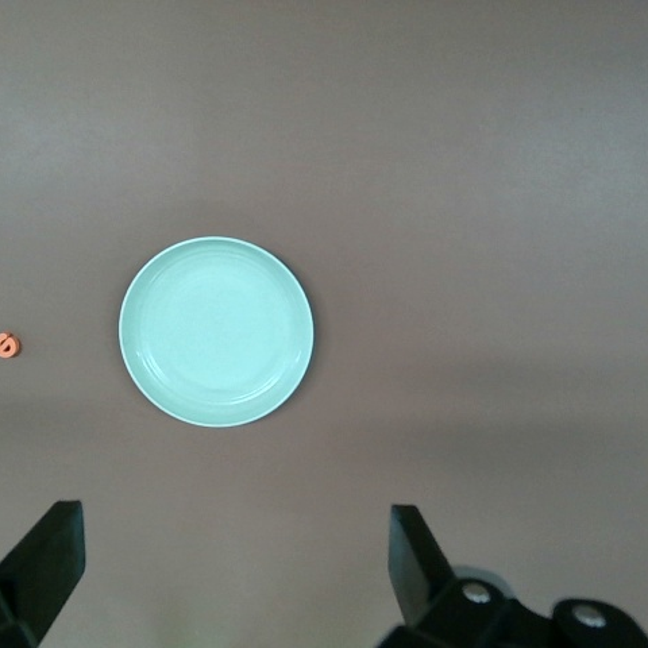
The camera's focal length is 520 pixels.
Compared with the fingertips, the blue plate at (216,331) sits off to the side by 4.8 cm to the left.
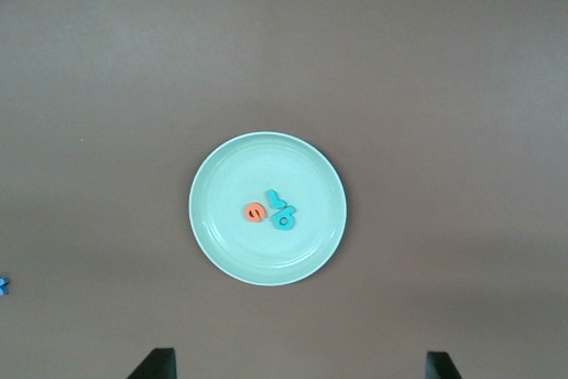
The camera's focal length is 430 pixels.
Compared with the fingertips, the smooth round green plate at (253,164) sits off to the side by 8.7 cm to the left.
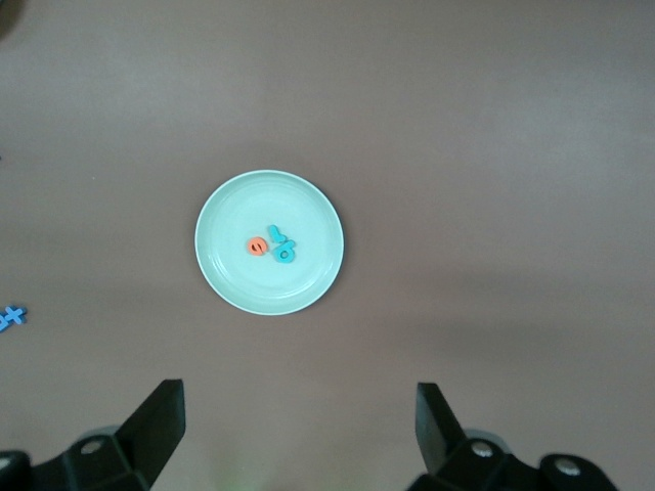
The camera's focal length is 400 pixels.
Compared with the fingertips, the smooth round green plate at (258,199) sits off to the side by 8.2 cm to the left.
